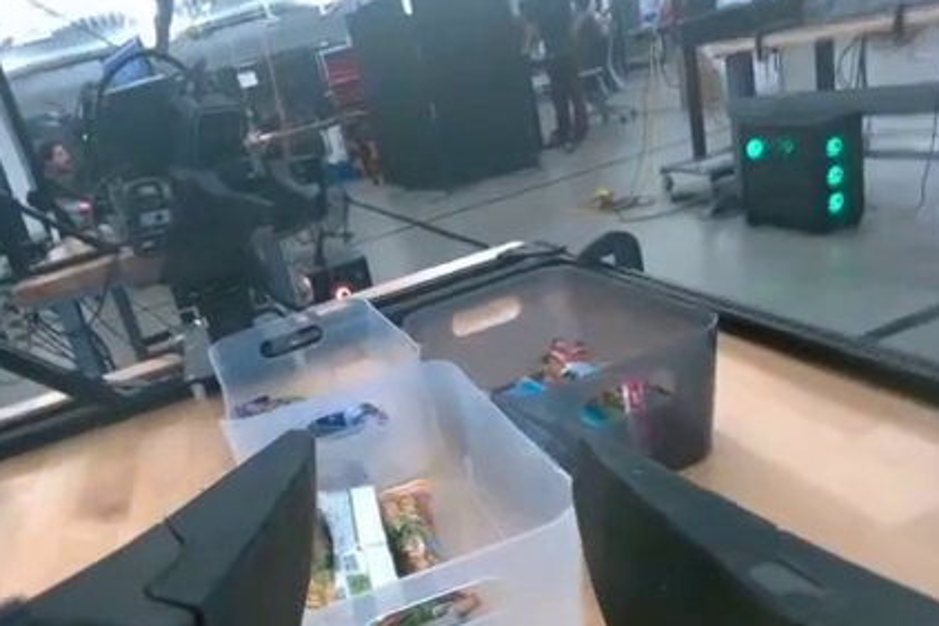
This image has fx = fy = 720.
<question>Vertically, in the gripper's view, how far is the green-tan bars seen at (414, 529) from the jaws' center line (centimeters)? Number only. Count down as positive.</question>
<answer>+16.3</answer>
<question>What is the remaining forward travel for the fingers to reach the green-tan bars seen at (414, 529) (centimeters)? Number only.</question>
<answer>22.9</answer>
